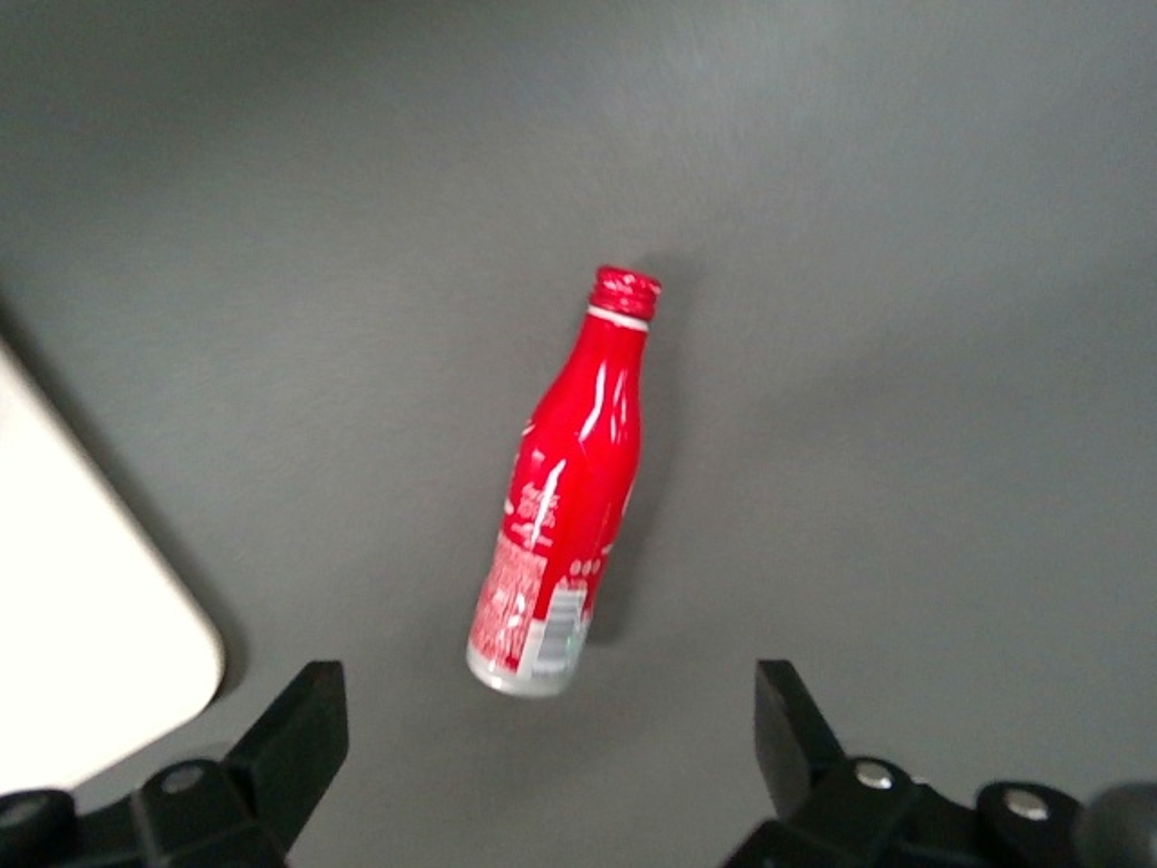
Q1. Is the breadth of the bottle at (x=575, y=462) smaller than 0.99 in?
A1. Nope.

